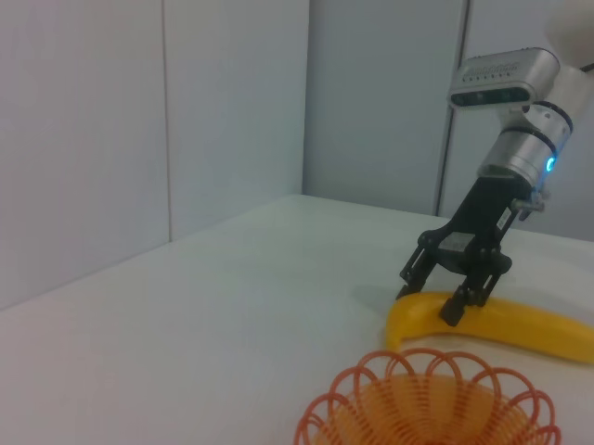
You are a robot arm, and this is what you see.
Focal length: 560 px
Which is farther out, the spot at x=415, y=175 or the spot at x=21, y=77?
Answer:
the spot at x=415, y=175
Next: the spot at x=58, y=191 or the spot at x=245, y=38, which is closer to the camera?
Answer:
the spot at x=58, y=191
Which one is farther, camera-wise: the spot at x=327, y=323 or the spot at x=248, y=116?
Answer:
the spot at x=248, y=116
